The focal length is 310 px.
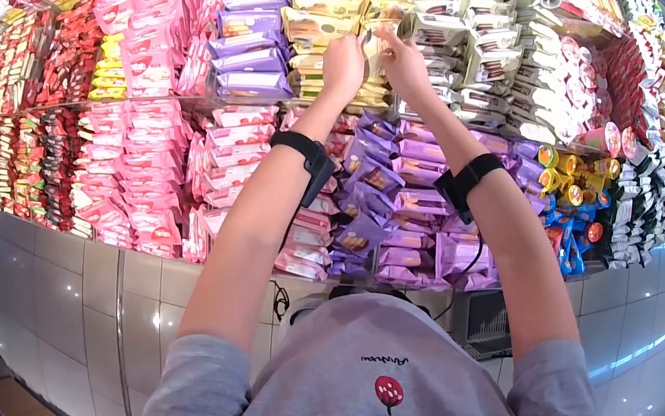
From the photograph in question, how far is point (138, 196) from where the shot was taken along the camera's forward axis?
1.544 ft

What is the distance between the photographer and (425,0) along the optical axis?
0.41 m

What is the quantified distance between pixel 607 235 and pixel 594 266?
0.284 feet

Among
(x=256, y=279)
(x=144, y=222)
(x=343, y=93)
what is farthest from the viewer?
(x=144, y=222)

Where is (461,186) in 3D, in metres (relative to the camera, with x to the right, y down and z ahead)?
(0.139, -0.022, 0.310)

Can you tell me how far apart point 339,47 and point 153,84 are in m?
0.32

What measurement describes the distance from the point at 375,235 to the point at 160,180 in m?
0.38

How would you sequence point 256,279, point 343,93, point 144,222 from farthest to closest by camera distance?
point 144,222 > point 343,93 > point 256,279

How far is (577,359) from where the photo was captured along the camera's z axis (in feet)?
0.51

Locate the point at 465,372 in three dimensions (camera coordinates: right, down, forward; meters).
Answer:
(0.108, 0.138, 0.209)

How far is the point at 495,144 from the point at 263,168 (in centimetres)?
39.7

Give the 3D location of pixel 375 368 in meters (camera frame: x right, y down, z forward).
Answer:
(0.033, 0.127, 0.217)

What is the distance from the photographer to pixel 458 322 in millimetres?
1348

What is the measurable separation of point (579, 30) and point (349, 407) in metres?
0.89

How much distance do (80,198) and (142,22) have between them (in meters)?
0.43

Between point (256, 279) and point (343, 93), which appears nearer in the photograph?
point (256, 279)

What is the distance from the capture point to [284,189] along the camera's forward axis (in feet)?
1.00

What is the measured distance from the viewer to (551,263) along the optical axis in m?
0.23

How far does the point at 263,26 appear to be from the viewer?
413 mm

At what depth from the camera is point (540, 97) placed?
1.687ft

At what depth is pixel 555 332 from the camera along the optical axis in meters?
0.20

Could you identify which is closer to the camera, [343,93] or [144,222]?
[343,93]
